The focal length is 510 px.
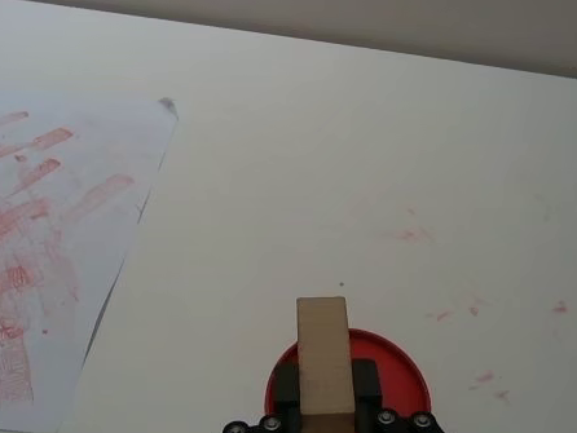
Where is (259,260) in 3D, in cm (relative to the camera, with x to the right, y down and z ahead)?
(-1.4, 2.2, 25.3)

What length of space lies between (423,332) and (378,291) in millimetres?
29

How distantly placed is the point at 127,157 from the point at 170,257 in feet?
0.26

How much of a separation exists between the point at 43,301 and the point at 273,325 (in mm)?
105

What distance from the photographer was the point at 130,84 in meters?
0.34

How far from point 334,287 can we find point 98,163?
0.499 ft

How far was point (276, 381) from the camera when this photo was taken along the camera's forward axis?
161 mm

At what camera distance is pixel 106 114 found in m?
0.32

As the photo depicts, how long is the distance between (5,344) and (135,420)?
0.07 metres

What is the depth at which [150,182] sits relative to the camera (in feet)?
0.94

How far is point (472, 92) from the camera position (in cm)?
34.7

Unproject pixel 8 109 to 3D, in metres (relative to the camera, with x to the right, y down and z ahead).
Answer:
(-0.170, -0.065, 0.319)

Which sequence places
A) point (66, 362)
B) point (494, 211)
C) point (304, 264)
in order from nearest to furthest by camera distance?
1. point (66, 362)
2. point (304, 264)
3. point (494, 211)

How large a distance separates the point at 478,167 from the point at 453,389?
146 mm

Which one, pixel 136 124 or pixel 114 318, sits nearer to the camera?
pixel 114 318

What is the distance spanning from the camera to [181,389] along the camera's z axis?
207mm

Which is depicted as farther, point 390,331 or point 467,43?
point 467,43

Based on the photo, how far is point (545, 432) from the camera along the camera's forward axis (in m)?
0.20

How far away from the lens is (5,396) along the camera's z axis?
0.666 ft

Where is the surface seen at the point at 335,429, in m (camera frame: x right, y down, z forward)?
(0.015, 0.067, 0.156)

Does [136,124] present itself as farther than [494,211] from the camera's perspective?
Yes

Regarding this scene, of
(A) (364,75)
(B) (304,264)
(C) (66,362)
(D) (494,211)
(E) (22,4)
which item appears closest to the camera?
(C) (66,362)

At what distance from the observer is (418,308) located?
237 mm
